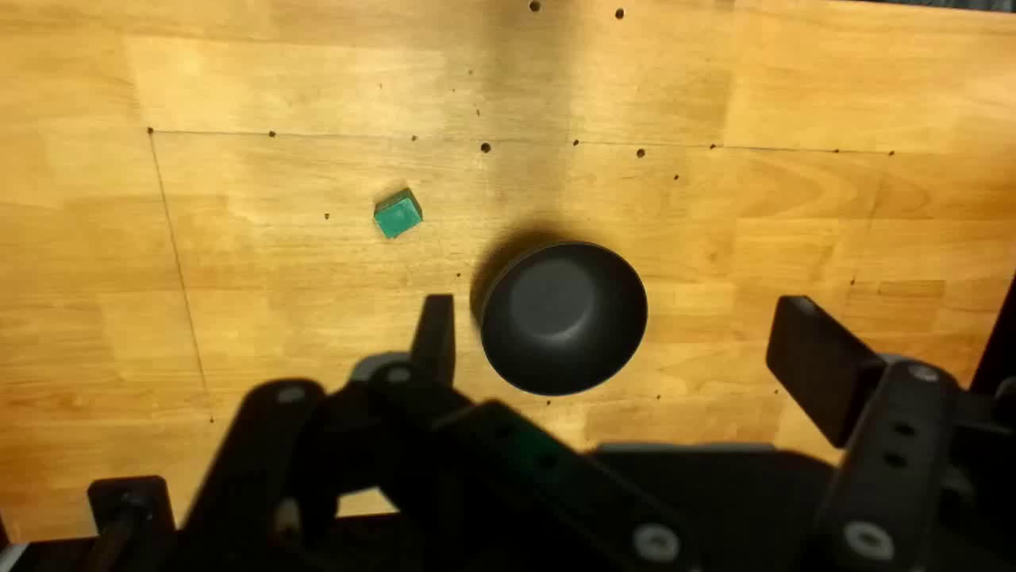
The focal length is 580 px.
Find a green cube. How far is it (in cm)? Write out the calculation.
Pixel: (397, 211)
Opposite edges: (378, 224), (417, 202)
Apparent span = sqrt((417 - 378)^2 + (224 - 202)^2) = 45 px
Physical span ≈ 4.1 cm
Depth = focal length * physical span / apparent span = 580 * 4.1 / 45 = 52.8 cm
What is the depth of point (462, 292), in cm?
59.1
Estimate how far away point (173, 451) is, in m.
0.61
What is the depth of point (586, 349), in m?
0.62
